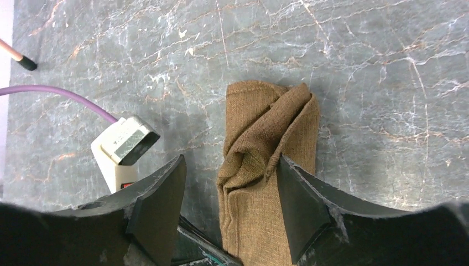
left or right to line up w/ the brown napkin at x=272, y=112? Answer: right
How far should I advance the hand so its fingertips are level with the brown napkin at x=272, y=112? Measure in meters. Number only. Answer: 0.043
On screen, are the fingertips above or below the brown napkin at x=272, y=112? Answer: below
